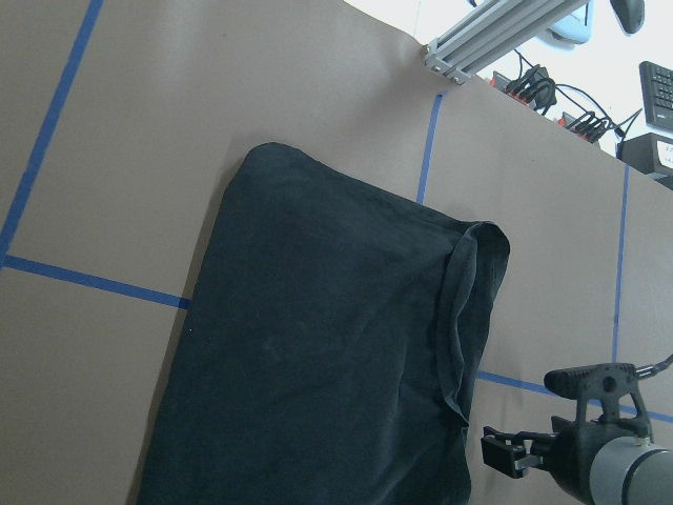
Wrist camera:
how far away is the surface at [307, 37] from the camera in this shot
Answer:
Approximately 22.3 inches
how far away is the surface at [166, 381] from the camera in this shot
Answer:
Approximately 17.6 inches
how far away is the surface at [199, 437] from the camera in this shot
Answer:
Approximately 17.7 inches
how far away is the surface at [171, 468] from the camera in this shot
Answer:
Approximately 17.2 inches
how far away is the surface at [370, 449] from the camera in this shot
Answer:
Approximately 20.8 inches
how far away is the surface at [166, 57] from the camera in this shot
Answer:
Approximately 19.1 inches
